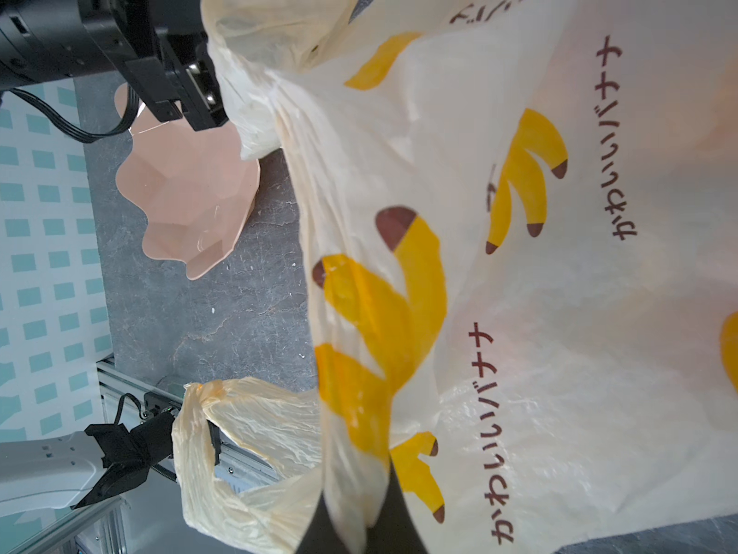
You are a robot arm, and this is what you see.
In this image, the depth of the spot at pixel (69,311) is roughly 62.0 centimetres.
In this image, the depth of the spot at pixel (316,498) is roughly 14.5 centimetres.
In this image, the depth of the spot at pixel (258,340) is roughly 40.4 centimetres.
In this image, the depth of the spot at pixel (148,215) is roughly 39.2 centimetres.
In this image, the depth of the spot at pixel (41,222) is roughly 57.6 centimetres.
